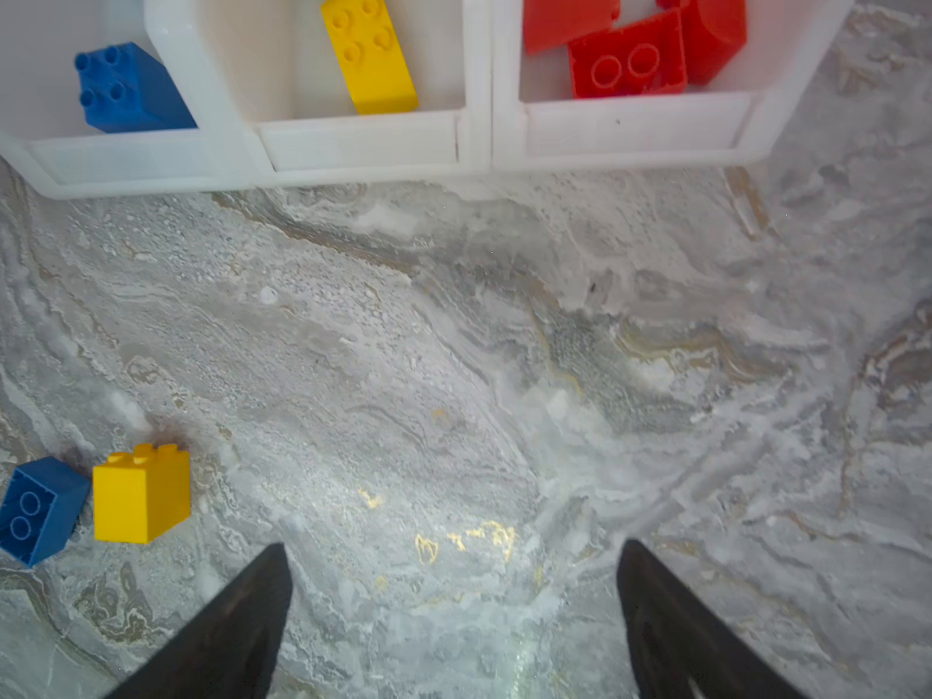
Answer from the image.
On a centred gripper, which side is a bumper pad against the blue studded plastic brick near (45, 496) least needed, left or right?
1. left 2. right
2
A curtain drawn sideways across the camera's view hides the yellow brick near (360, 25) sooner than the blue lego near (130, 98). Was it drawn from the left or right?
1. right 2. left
1
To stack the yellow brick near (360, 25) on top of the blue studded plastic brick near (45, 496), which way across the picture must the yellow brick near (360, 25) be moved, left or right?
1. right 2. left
2
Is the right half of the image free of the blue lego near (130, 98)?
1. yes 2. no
1
